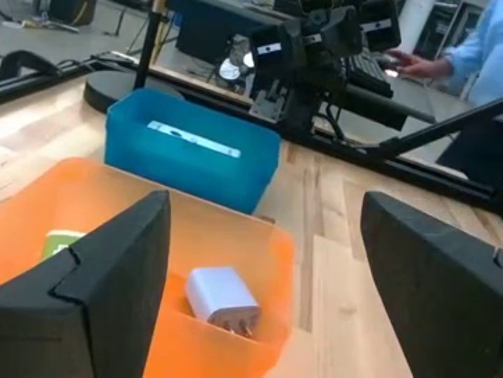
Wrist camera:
Compared with the jaws, the white plug is off to the left.
The lateral correction needed for the orange bin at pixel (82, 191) is to the left.
The along-axis distance from the fingertips to the orange bin works out to 8.4 in.
According to the wrist camera, the white plug sits relative to the claw's center line at 5.8 in down.
Along the tool axis, the white plug sits beyond the tool tip by 5.8 in.
